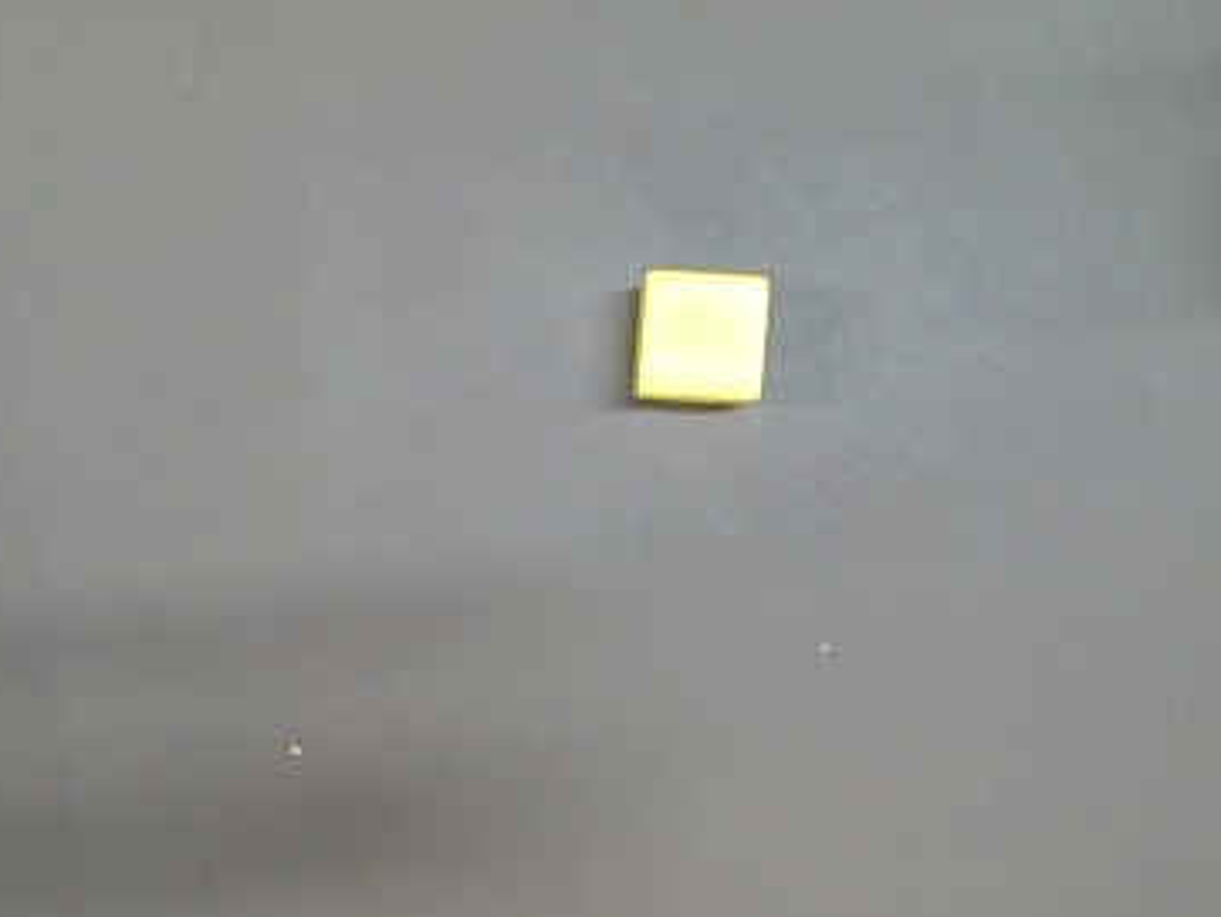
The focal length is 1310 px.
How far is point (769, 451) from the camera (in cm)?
57.9
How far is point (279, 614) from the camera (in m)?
0.598
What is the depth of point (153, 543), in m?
0.595
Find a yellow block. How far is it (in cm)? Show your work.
Location: (701, 319)
Edges: (697, 404), (706, 272)
Apparent span = sqrt((706 - 697)^2 + (404 - 272)^2) = 132 px
True span: about 5.3 cm
Depth = focal length * true span / apparent span = 1310 * 5.3 / 132 = 52.6 cm
